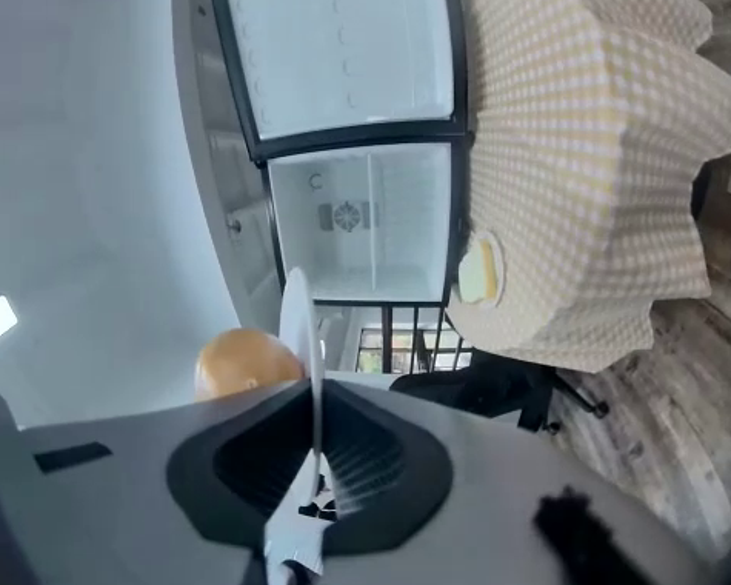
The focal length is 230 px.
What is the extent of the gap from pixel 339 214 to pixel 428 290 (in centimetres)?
35.7

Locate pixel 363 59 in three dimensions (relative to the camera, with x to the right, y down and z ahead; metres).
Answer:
(0.017, -0.398, 0.290)

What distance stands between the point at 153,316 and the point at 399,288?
2648mm

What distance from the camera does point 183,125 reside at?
97.8 centimetres

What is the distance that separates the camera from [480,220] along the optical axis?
46.0cm

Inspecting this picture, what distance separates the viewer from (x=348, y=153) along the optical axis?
46.1cm

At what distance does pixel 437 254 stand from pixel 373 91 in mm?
408

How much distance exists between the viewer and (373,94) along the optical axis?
334mm

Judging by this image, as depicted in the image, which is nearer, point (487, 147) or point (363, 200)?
point (487, 147)

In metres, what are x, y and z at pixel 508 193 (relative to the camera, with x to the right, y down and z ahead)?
(0.238, -0.152, 0.340)

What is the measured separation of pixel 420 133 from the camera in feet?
1.266

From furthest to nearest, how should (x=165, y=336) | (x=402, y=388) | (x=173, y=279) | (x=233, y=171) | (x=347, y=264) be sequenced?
(x=233, y=171), (x=165, y=336), (x=173, y=279), (x=347, y=264), (x=402, y=388)

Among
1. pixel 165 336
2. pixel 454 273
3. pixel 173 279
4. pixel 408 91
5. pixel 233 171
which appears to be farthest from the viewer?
pixel 233 171

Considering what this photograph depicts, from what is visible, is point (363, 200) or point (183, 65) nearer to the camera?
point (363, 200)

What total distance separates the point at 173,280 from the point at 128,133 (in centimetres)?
134.2

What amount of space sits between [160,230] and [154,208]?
0.612 feet

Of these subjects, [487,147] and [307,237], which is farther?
[307,237]

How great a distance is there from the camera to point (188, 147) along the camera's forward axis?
1.055 meters

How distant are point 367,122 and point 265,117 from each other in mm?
204

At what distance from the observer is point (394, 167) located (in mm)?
636

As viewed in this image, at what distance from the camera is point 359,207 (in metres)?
0.697

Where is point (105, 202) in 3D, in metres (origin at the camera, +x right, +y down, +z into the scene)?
(-2.391, -0.780, 1.233)

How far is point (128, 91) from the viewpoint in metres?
0.790
